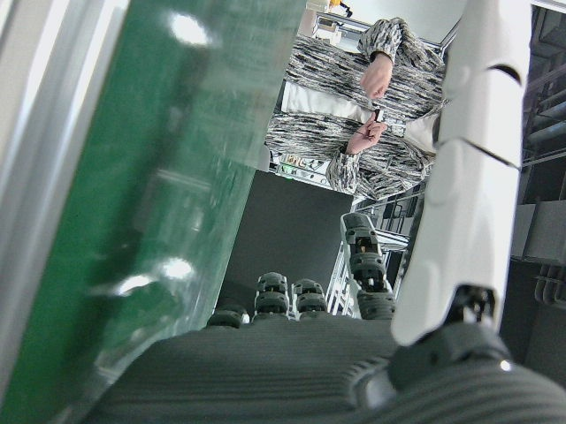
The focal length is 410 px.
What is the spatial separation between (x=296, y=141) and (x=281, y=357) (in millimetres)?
1316

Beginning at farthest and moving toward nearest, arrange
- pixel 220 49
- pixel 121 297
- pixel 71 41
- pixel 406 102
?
pixel 406 102
pixel 220 49
pixel 121 297
pixel 71 41

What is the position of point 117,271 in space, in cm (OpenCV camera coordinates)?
(-4.3, 1.4, 10.5)

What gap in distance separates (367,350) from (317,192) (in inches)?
23.67

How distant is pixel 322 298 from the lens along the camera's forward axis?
231 millimetres

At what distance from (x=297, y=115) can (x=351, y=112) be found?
0.172 m

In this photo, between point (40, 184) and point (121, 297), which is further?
point (121, 297)

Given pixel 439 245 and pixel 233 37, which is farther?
pixel 233 37

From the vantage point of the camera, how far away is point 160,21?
0.087 m

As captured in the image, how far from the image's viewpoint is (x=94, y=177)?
80 millimetres

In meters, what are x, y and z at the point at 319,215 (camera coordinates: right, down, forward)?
(0.059, 0.002, 0.686)

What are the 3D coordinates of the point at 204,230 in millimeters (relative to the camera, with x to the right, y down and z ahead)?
(-43, 9, 222)

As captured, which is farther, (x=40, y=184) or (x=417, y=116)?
(x=417, y=116)

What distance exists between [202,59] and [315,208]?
0.571m

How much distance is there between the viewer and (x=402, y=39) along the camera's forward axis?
1193 mm

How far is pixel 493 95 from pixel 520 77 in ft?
0.033

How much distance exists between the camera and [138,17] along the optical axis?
0.255 ft

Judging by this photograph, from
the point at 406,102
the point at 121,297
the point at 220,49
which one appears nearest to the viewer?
the point at 121,297

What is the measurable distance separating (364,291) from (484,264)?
116 mm

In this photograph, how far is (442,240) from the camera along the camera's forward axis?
0.079 metres

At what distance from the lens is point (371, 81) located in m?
1.204

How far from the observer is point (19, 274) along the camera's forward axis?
0.220ft

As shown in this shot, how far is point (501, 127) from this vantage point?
0.085m
